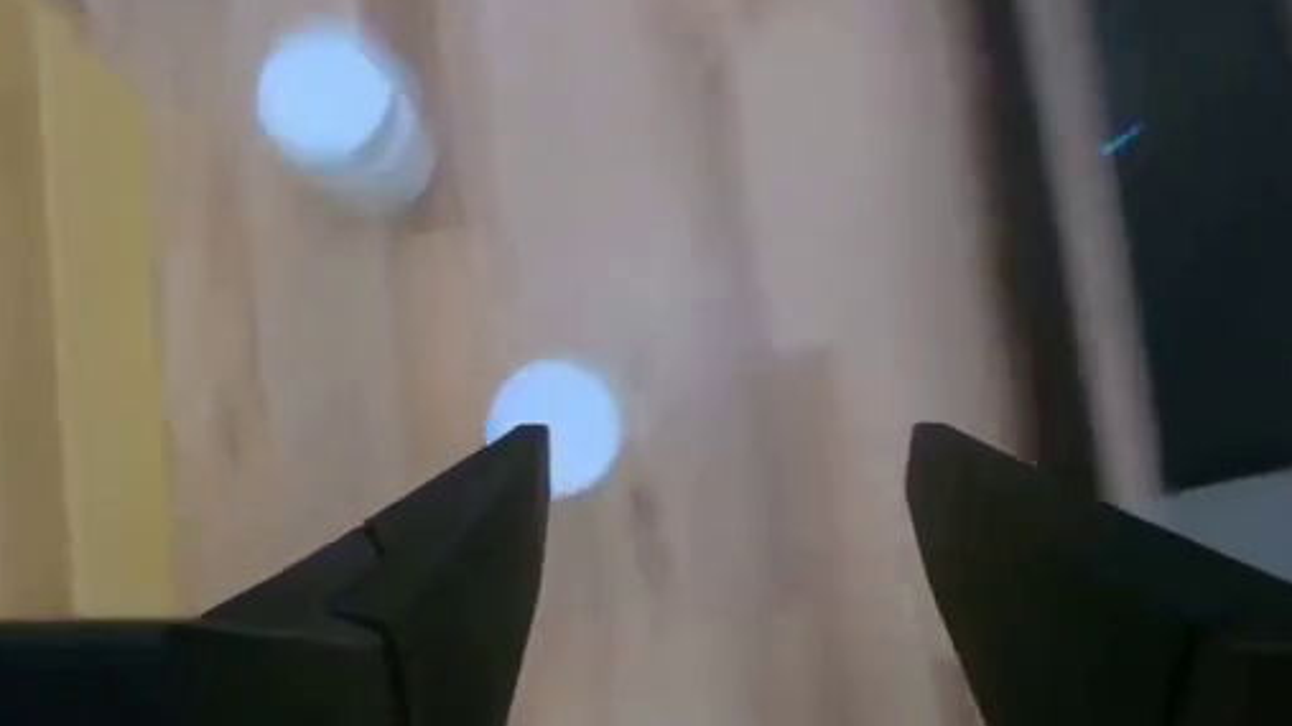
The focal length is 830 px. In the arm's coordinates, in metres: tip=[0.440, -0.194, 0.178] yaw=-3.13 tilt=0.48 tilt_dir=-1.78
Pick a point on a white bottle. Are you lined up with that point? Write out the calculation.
White bottle: pixel (340, 118)
Going straight down, the gripper lands at: (625, 425)
Error right in the image: about -0.084 m
Error up in the image: about 0.084 m
Image right, in the arm's axes = (cos(yaw), sin(yaw)) = (cos(-3.13), sin(-3.13)) = (-1.000, -0.012)
Image up, in the arm's axes = (-sin(yaw), cos(yaw)) = (0.012, -1.000)
Move = error right * image right + error up * image up = -0.084 * (-1.000, -0.012) + 0.084 * (0.012, -1.000) = (0.085, -0.083) m
Goal = tip + move = (0.440, -0.194) + (0.085, -0.083) = (0.525, -0.277) m
Distance to move = sqrt(0.085^2 + (-0.083)^2) = 0.119 m
Lined up (within 0.02 m)? 0.119 >= 0.02, so no
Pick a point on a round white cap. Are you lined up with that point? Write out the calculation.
Round white cap: pixel (556, 396)
Going straight down, the gripper lands at: (625, 425)
Error right in the image: about -0.024 m
Error up in the image: about 0.009 m
Image right, in the arm's axes = (cos(yaw), sin(yaw)) = (cos(-3.13), sin(-3.13)) = (-1.000, -0.012)
Image up, in the arm's axes = (-sin(yaw), cos(yaw)) = (0.012, -1.000)
Move = error right * image right + error up * image up = -0.024 * (-1.000, -0.012) + 0.009 * (0.012, -1.000) = (0.024, -0.009) m
Goal = tip + move = (0.440, -0.194) + (0.024, -0.009) = (0.464, -0.203) m
Distance to move = sqrt(0.024^2 + (-0.009)^2) = 0.026 m
Lined up (within 0.02 m)? 0.026 >= 0.02, so no
